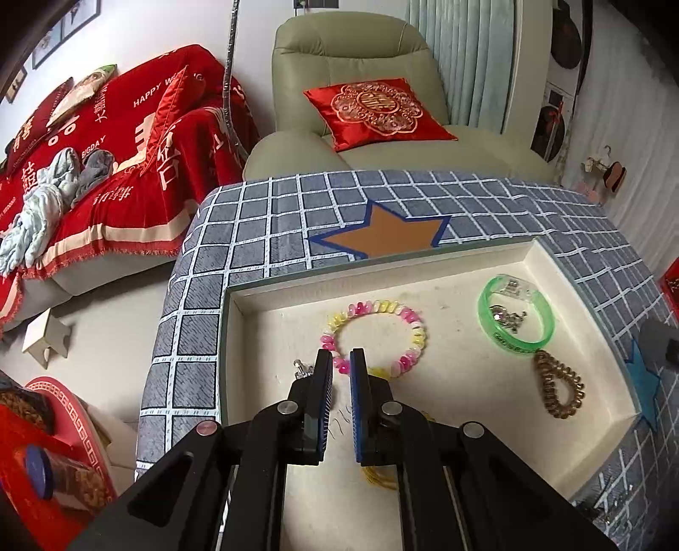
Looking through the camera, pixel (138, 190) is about 60 cm away.
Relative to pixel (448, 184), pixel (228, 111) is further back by 21 cm.
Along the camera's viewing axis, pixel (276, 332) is 19 cm out.
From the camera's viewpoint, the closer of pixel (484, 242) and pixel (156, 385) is pixel (156, 385).
